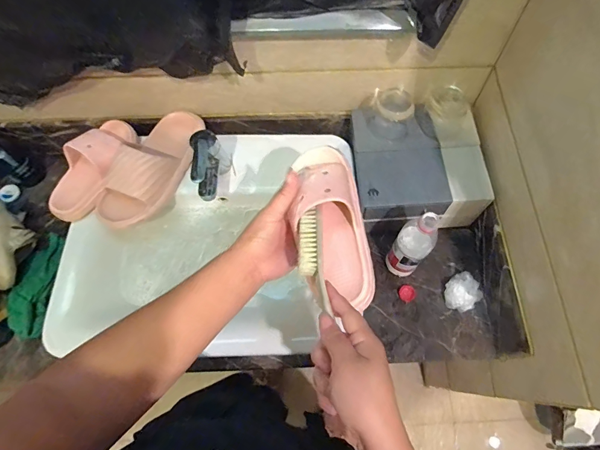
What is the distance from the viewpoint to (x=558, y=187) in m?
0.495

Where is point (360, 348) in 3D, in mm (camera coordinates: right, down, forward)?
(58, 117, 334)

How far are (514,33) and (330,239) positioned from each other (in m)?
0.504

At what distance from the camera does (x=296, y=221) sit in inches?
16.42

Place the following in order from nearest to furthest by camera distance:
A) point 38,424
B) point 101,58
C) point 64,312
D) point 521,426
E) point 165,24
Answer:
point 38,424 → point 165,24 → point 101,58 → point 64,312 → point 521,426

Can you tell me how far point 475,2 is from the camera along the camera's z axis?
0.543m

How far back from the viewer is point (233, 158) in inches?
29.62

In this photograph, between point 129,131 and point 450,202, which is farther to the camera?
point 129,131

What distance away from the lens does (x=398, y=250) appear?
2.107ft

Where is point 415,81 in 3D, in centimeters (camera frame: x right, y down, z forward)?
(22.9, -28.4, 69.1)

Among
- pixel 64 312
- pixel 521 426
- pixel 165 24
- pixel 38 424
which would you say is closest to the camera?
pixel 38 424

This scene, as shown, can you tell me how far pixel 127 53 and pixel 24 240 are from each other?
1.432 feet

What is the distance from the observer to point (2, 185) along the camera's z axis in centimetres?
85.8

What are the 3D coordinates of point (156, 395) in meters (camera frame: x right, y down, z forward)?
(-0.139, 0.167, 0.366)

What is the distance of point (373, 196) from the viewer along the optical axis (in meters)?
0.664

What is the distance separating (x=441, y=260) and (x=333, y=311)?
0.449 meters

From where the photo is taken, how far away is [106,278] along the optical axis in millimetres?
726

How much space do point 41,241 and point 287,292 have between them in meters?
0.541

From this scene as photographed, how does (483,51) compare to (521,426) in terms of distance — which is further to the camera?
(521,426)

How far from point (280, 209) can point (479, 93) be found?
0.550 m

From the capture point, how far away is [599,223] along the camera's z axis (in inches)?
16.29

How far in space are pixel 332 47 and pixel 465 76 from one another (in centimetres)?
27.2

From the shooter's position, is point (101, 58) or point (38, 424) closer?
point (38, 424)
